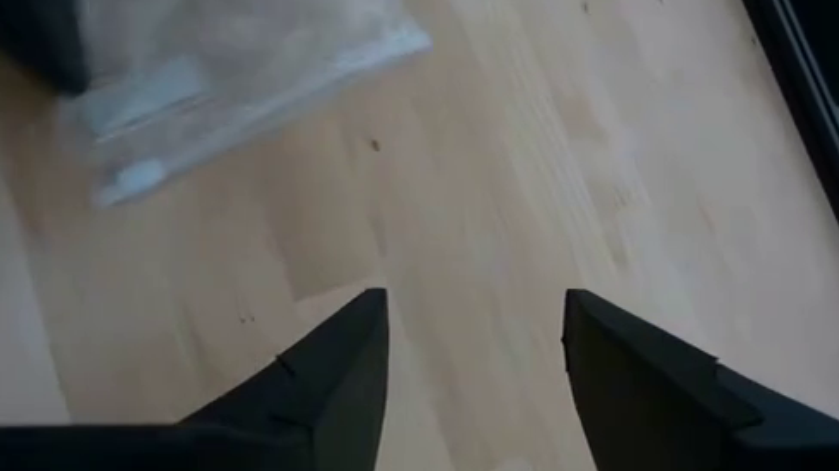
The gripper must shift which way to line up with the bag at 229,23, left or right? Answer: Left.
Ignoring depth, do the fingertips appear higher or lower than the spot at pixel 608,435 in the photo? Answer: Higher.
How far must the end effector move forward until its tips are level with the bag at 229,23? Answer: Roughly 6.7 in.
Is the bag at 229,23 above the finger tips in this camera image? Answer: Yes.
